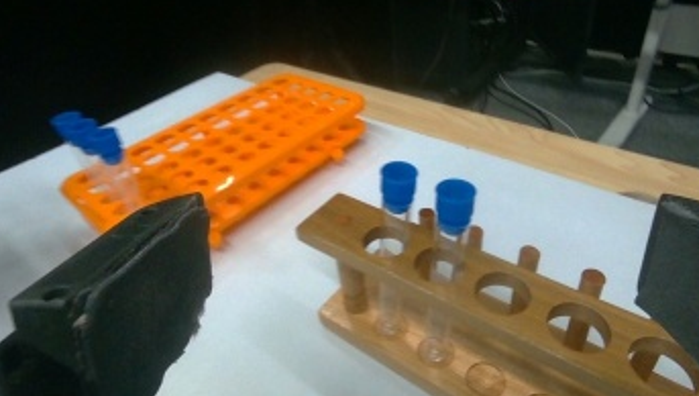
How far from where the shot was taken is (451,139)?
46.3 centimetres

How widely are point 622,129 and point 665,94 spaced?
36.0cm

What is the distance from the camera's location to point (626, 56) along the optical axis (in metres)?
1.853

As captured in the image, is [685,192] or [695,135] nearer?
[685,192]

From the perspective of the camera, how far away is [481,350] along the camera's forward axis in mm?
237

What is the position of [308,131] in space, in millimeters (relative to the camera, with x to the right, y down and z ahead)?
(-34, -57, 382)

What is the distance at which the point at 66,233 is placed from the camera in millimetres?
392

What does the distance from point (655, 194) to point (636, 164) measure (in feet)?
0.148

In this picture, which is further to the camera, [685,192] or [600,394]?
[685,192]

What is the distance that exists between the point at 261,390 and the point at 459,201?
0.541ft

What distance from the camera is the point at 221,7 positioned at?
136.2 centimetres

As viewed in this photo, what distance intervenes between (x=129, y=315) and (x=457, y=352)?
0.675 ft

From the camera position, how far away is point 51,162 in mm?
492

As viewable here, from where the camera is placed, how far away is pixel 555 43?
1668 millimetres

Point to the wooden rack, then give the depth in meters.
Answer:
(518, 335), 0.164 meters

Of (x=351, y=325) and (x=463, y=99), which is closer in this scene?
(x=351, y=325)

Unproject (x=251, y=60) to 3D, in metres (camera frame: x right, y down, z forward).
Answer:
(-0.331, -0.472, 1.523)

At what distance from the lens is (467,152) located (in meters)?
0.408
